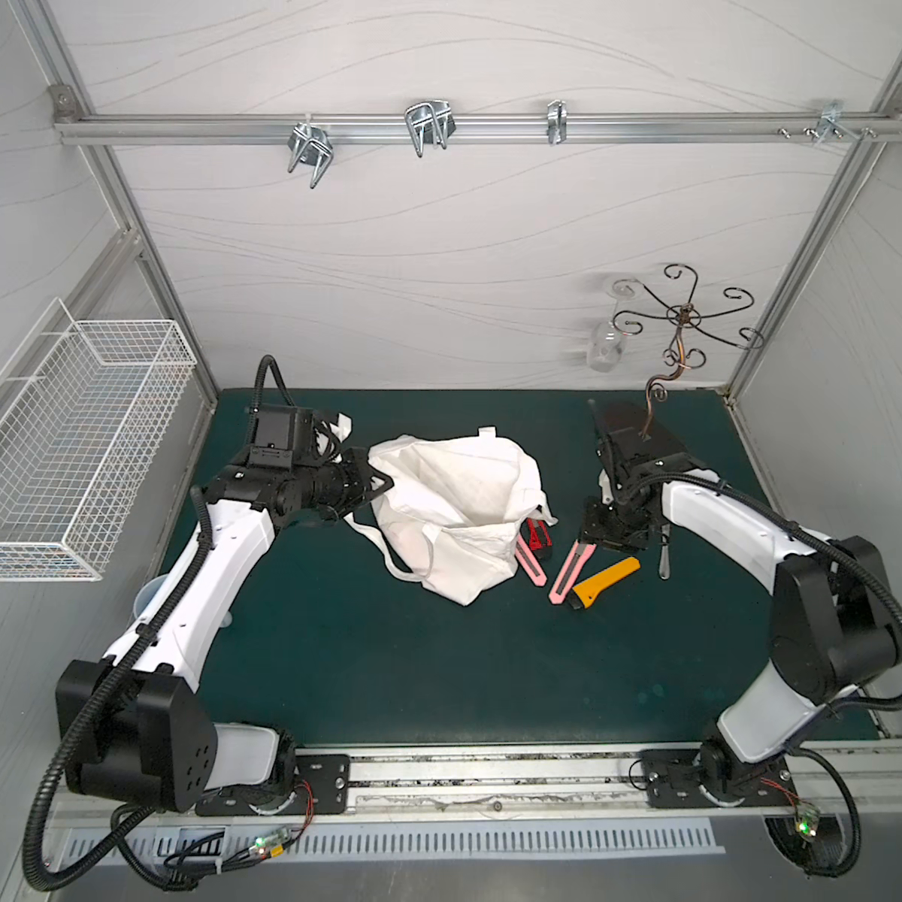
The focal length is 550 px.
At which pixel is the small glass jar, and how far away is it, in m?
(609, 340), 1.006 m
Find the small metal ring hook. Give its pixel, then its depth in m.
(556, 136), 0.800 m
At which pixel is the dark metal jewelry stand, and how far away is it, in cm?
(680, 312), 90.8 cm
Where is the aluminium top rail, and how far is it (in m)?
(881, 125), 0.804 m
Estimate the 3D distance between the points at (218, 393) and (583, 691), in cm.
97.9
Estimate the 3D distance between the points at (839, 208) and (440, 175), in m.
0.675
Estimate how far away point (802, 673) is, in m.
0.490
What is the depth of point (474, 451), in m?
0.840
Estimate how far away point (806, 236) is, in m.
0.983
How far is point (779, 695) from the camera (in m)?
0.552
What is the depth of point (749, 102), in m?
0.821
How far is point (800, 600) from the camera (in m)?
0.468
